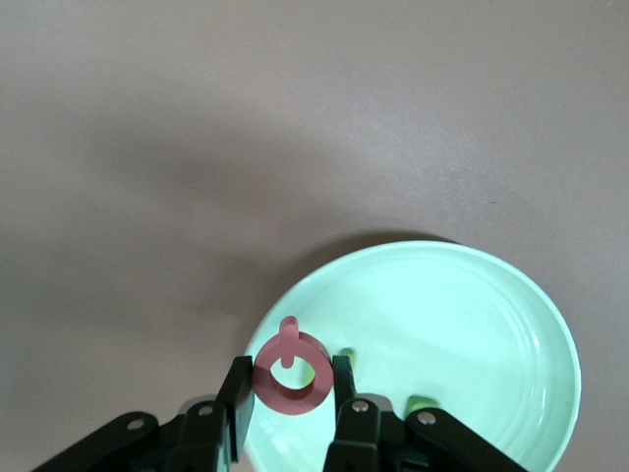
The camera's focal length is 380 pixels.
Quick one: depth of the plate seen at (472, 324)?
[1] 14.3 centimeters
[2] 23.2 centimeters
2

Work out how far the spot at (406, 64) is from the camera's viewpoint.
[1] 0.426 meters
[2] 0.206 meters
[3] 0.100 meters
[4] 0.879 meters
2

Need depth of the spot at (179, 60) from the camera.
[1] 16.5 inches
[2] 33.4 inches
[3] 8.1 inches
3

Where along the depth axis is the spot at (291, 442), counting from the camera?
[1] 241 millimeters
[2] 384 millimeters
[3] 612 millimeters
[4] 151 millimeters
1

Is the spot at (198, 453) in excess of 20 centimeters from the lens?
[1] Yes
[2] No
2

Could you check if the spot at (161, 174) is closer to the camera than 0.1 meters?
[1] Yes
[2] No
2

